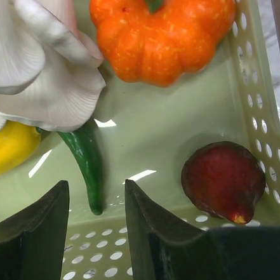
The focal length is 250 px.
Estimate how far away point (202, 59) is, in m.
0.134
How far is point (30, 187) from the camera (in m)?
0.234
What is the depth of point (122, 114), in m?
0.195
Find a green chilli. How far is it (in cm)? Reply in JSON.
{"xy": [86, 158], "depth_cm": 19.2}
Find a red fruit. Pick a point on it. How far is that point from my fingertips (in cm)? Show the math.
Where the fingertips would meet: pixel (96, 186), depth ≈ 14.9 cm
Red fruit: pixel (222, 181), depth ≈ 14.5 cm
Forward = object depth - fingertip depth = 14.5 - 14.9 = -0.4 cm
Right of the fingertips ≈ 7.4 cm
Down from the fingertips ≈ -0.4 cm
Total distance = √(forward² + right² + down²) = √((-0.4)² + 7.4² + (-0.4)²) = 7.4 cm
